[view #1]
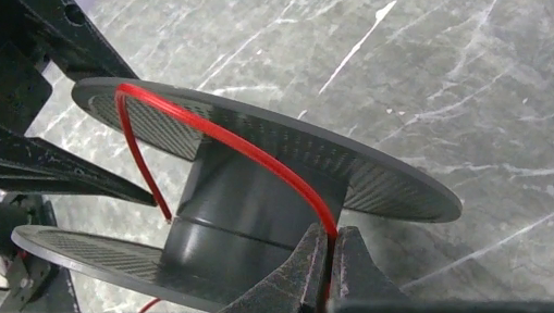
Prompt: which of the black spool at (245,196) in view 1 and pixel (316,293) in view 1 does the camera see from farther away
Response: The black spool at (245,196) in view 1.

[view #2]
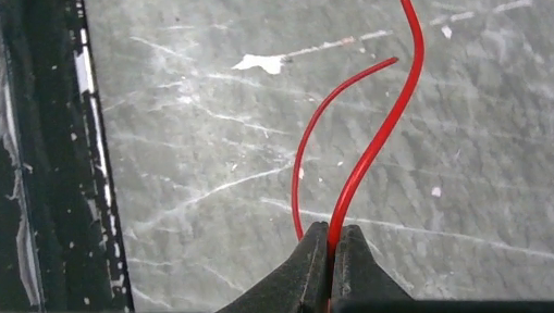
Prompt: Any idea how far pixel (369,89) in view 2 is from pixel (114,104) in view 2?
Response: ~186 millimeters.

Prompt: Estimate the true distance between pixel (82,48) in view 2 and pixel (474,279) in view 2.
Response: ~328 millimeters.

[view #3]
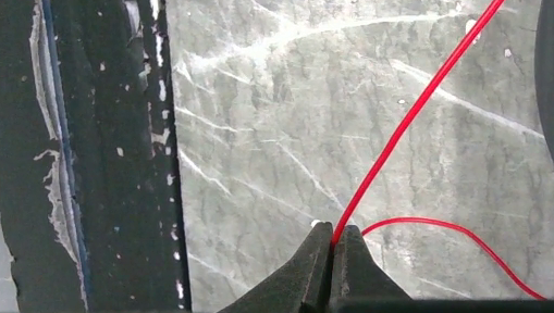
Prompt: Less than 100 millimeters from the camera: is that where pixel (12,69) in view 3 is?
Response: No.

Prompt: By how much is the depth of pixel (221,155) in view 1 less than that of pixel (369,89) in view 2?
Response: 104 millimeters.

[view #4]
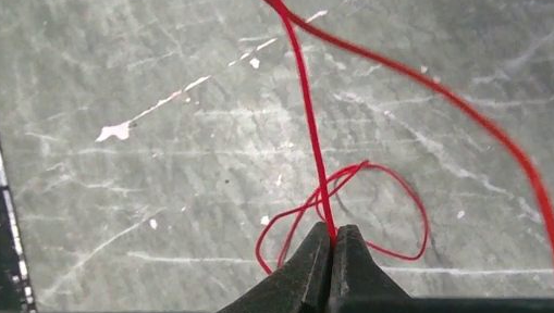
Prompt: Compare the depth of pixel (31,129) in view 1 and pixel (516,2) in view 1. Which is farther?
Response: Pixel (31,129) in view 1.

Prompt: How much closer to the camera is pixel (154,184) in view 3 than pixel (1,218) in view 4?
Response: 201 millimeters.

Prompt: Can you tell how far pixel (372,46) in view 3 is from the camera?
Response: ~188 millimeters.

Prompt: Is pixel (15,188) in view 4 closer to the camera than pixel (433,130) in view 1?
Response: No.

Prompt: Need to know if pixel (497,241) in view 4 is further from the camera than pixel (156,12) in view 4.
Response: No.

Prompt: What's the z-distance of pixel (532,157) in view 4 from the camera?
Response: ~252 millimeters.

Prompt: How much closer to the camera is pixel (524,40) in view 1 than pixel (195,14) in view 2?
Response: 72 millimeters.

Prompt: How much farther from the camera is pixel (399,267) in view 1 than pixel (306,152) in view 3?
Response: 85 millimeters.

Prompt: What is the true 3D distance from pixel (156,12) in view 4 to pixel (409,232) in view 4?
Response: ~263 millimeters.

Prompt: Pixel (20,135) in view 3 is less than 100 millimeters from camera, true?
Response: No.

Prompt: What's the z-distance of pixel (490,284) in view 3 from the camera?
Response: ~187 millimeters.

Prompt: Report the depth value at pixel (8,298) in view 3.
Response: ~308 millimeters.

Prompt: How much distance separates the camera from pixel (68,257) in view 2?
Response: ~362 millimeters.

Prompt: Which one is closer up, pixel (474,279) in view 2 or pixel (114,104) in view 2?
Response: Pixel (474,279) in view 2.

